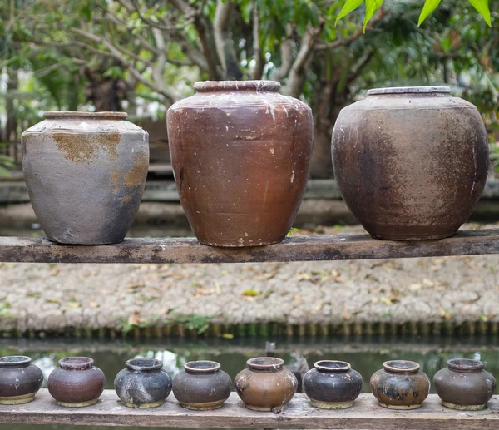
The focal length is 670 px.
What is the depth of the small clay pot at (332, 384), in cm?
242.0
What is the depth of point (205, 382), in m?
2.404
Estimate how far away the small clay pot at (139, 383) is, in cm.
243.4
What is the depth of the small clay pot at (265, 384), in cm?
238.7
